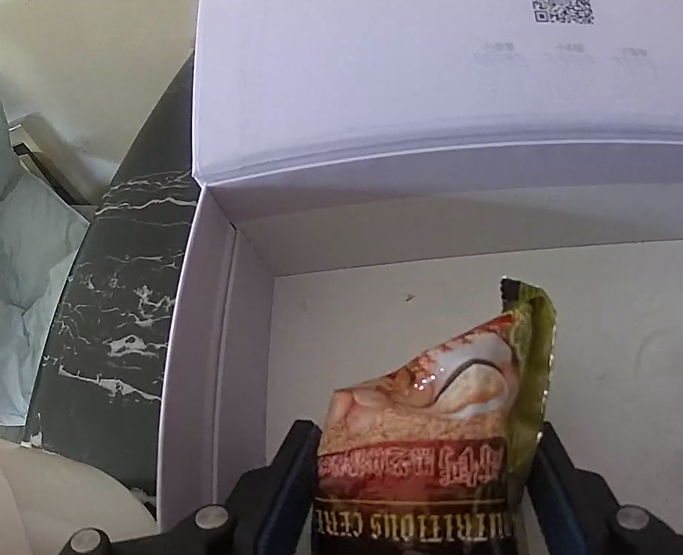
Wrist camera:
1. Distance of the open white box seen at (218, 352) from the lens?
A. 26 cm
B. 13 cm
B
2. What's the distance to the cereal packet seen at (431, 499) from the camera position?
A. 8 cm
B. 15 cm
A
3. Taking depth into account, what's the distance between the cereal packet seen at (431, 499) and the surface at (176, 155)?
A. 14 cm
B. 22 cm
B
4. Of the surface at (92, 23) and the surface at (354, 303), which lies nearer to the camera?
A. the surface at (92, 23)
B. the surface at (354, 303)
B
